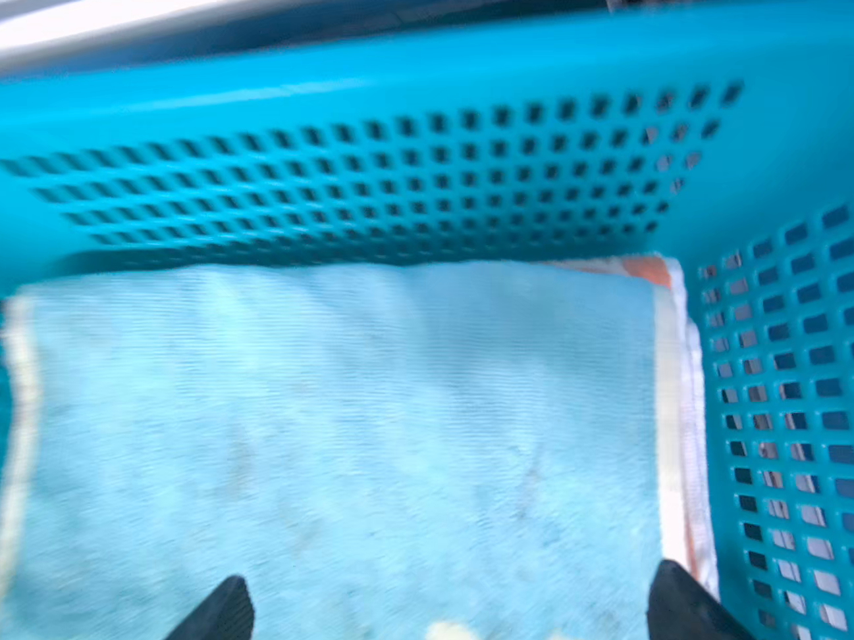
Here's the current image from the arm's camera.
Gripper needs to line up with the teal basket near 772,138. Right or left? Answer: right
Tell me: which way should the gripper move sideways to avoid the blue towel near 372,437, left or right? Answer: right
The teal basket near 772,138 won't move. To reach it, does the blue towel near 372,437 go up or down in the image? Answer: up
